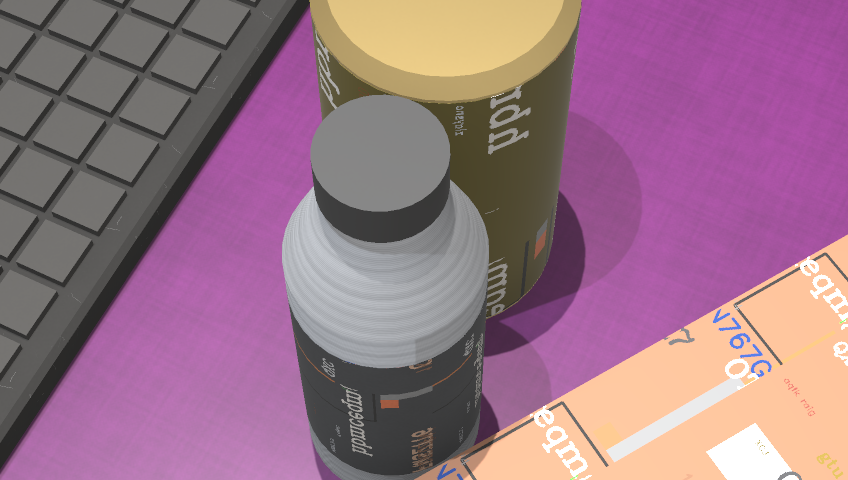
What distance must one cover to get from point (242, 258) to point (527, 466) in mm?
114

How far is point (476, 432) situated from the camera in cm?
45.8

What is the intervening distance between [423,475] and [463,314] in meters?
0.076

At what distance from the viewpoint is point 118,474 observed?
0.456 metres

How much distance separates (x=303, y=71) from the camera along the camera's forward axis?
0.527 metres

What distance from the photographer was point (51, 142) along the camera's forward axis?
0.493m

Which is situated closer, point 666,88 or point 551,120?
point 551,120

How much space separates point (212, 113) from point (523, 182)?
0.125 meters

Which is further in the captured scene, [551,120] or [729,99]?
[729,99]

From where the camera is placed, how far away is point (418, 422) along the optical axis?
412mm

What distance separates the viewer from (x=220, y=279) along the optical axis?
488mm

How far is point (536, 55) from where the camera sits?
38.0 centimetres

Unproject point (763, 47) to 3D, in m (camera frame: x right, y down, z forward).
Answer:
(0.111, -0.063, 0.530)

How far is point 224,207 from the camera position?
1.642 ft

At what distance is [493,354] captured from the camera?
0.474 metres

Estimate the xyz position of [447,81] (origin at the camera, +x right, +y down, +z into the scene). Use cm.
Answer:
(0.5, -3.7, 37.5)

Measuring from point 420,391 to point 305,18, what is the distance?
0.601 feet

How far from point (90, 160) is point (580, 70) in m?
0.159

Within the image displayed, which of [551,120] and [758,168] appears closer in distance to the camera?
[551,120]

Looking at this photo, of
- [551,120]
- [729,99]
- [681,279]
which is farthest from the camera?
[729,99]

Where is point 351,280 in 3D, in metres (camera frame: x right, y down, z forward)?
(-0.016, 0.009, 0.362)

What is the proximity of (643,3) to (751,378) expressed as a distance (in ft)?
0.490

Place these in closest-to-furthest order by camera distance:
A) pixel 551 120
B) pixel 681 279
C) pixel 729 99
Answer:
pixel 551 120, pixel 681 279, pixel 729 99
